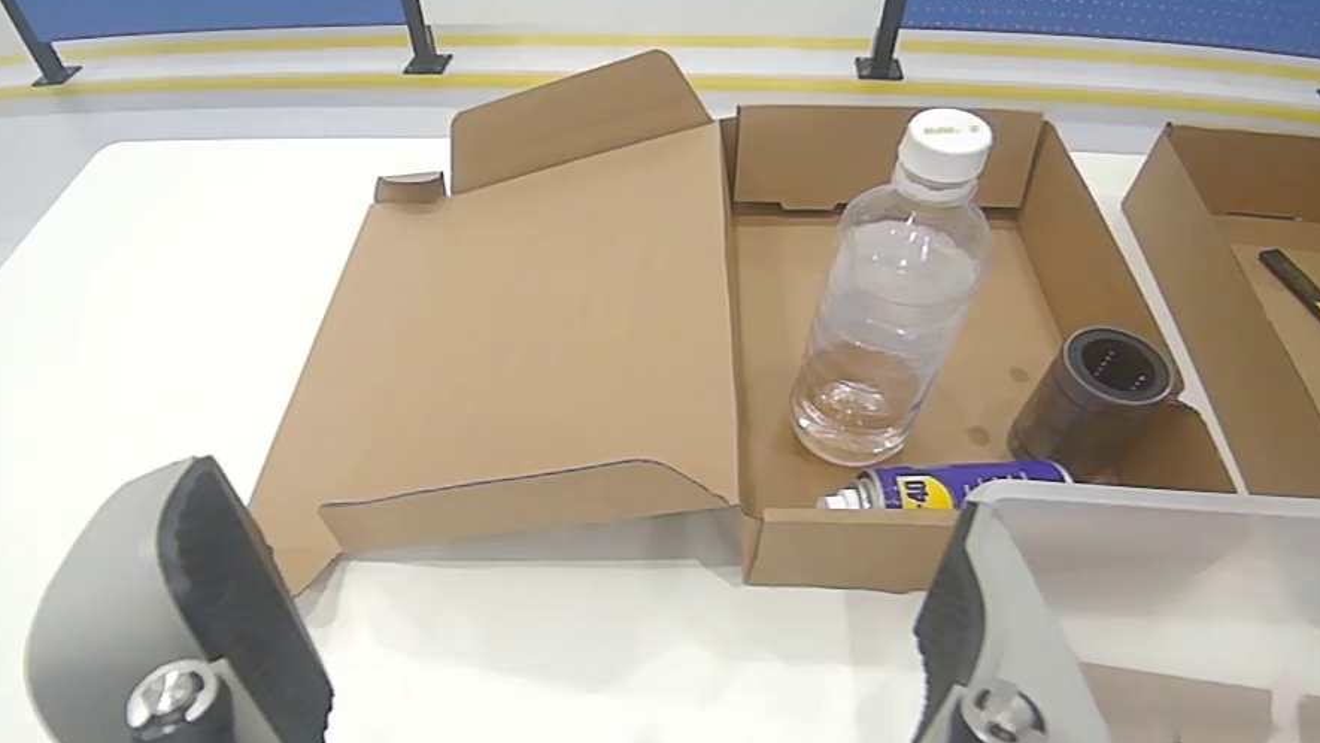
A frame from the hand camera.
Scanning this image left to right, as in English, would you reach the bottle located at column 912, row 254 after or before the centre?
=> after
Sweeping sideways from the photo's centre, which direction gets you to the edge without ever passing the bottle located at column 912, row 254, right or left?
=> left
